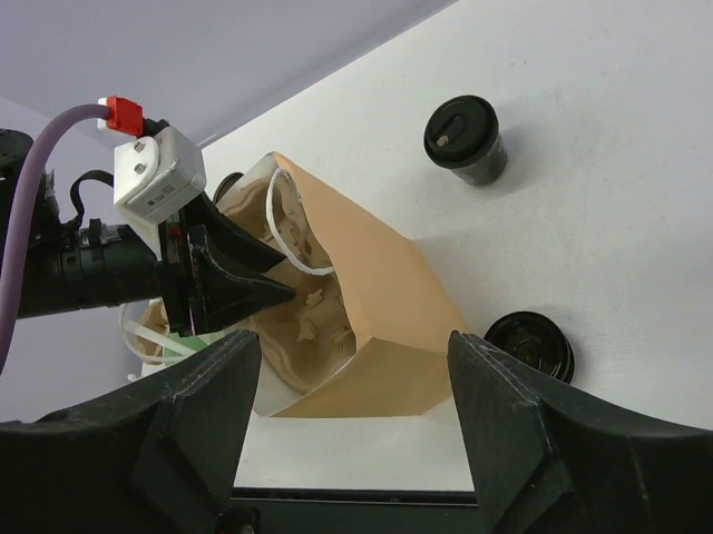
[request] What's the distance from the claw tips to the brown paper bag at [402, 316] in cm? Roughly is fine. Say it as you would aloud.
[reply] Twenty-three centimetres
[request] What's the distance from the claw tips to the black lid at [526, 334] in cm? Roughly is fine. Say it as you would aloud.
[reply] Thirty-five centimetres
